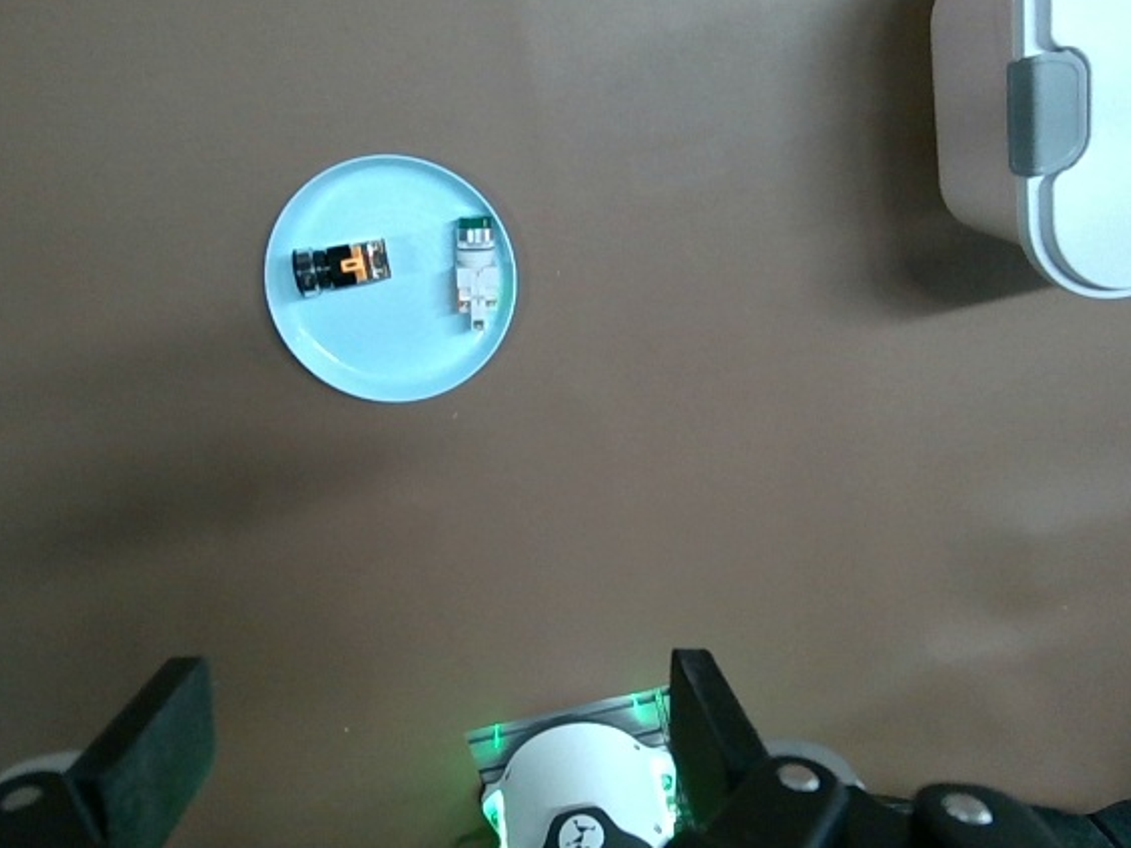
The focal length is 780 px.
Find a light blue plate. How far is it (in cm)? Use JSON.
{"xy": [394, 341], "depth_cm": 60.3}
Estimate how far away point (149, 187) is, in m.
0.562
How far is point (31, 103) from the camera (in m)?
0.541
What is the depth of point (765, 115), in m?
0.563
